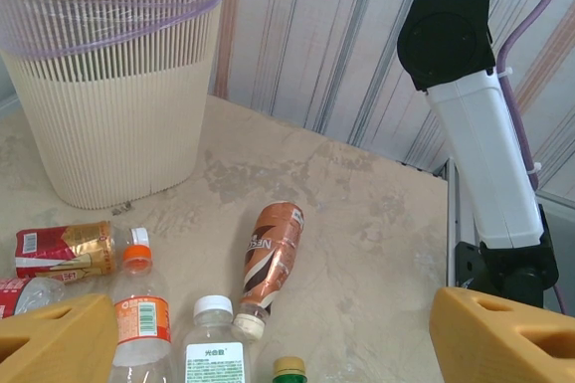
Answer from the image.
From the camera's view, does the wastebasket sit to the right or to the left of the green bottle?
A. left B. right
A
In the camera frame, which vertical direction should the end effector take to move away from the green bottle: up or down?
A. down B. up
B
Will the fingertips stop short of the wastebasket if the gripper is pushed forward 12 cm?
A. No B. Yes
B
If we drive the gripper forward 40 cm, do the fingertips stop short of the point where they'd be even with the green bottle?
A. No B. Yes
A
